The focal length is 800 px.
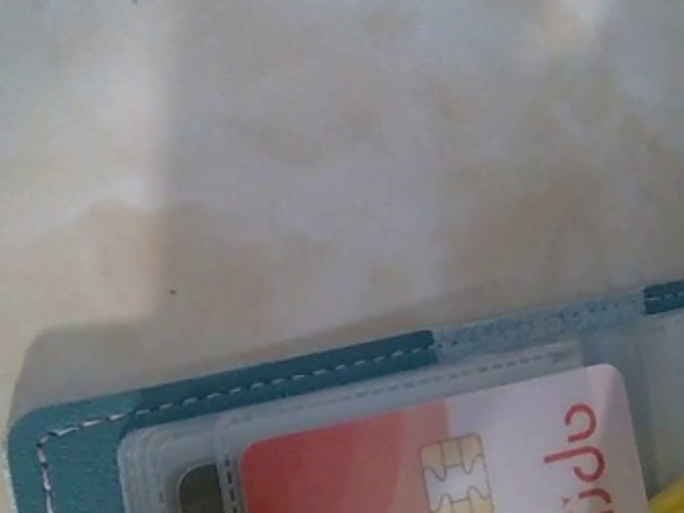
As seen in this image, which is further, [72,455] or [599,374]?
[599,374]

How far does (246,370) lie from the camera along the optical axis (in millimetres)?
103

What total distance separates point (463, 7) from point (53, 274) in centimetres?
7.4

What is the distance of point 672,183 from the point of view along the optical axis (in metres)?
0.144

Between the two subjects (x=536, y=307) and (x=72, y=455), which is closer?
(x=72, y=455)

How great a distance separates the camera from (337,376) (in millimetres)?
106

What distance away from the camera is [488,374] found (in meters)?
0.108

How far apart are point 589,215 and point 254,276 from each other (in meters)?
0.061

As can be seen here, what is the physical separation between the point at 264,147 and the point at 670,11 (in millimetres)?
86

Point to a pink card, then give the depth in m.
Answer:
(358, 499), 0.095 m

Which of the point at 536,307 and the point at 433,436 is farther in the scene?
the point at 536,307

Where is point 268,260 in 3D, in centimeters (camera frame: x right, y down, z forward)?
(-1.0, 0.1, 10.7)

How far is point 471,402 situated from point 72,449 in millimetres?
50

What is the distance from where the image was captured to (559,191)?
0.432 ft

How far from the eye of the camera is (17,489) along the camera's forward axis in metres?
0.088

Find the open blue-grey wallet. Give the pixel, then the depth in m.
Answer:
(84, 485), 0.089 m

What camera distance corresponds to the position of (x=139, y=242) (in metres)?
0.099

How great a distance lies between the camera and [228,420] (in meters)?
0.095

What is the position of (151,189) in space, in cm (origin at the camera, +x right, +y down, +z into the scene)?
(-2.4, -0.8, 10.0)
